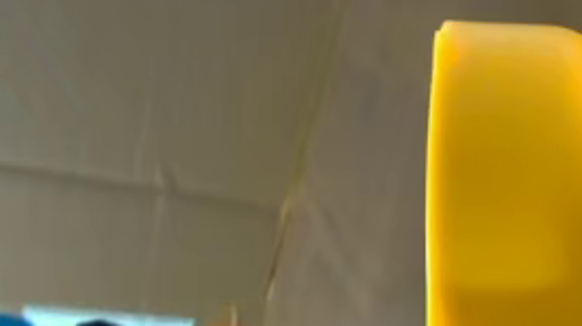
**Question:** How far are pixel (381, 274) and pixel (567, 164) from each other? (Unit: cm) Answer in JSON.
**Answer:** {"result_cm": 58.1}

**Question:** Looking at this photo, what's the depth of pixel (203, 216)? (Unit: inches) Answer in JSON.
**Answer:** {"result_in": 40.7}

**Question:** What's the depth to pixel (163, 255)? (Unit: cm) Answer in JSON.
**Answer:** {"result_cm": 104.5}

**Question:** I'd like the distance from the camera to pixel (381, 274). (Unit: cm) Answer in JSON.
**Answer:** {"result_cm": 66.7}

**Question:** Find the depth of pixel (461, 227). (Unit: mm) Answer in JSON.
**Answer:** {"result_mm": 96}

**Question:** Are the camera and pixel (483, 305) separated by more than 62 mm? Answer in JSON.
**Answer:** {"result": true}

